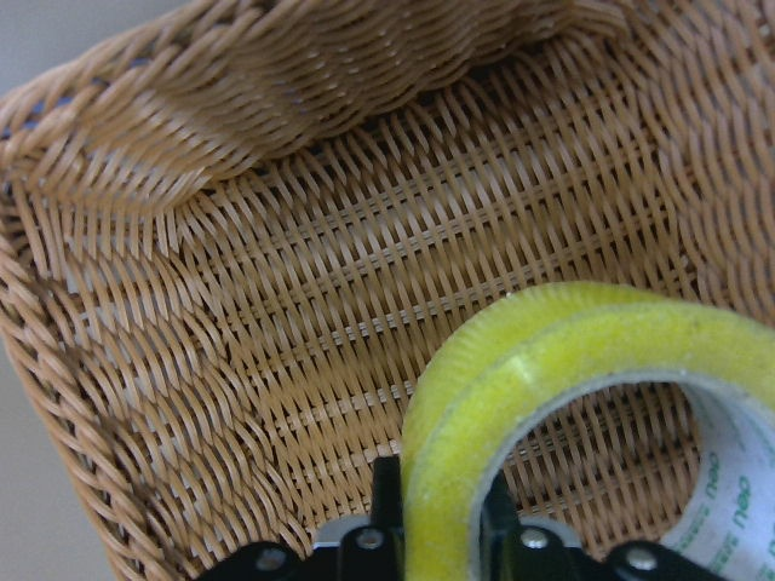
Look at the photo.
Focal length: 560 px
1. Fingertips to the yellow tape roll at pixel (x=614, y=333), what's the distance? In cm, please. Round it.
7 centimeters.
